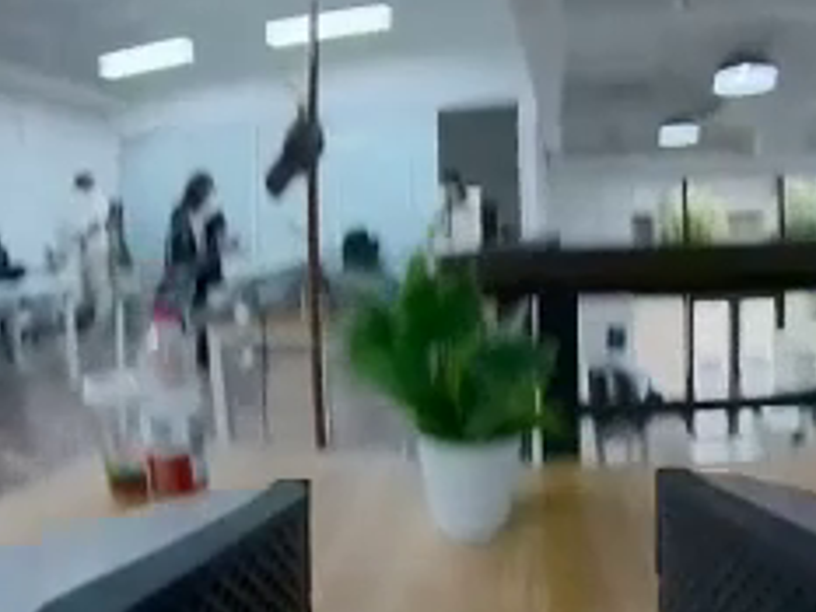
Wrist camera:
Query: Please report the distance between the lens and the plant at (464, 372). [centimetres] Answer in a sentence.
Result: The plant at (464, 372) has a depth from the camera of 46.6 centimetres.
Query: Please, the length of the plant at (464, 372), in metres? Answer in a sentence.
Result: The longest visible dimension of the plant at (464, 372) is 0.196 metres.
